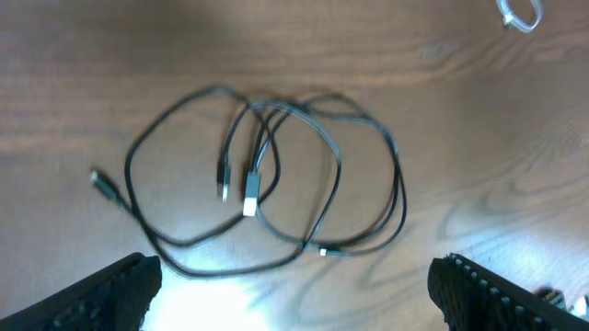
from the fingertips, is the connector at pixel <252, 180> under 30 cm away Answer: Yes
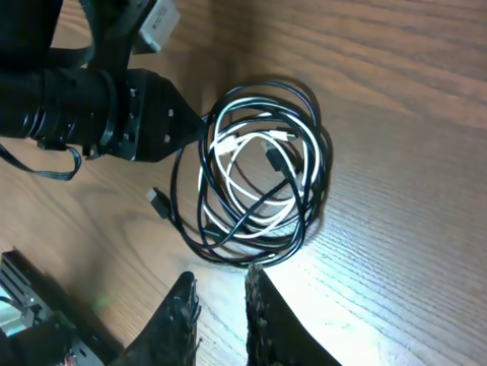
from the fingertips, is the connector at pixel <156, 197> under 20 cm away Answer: No
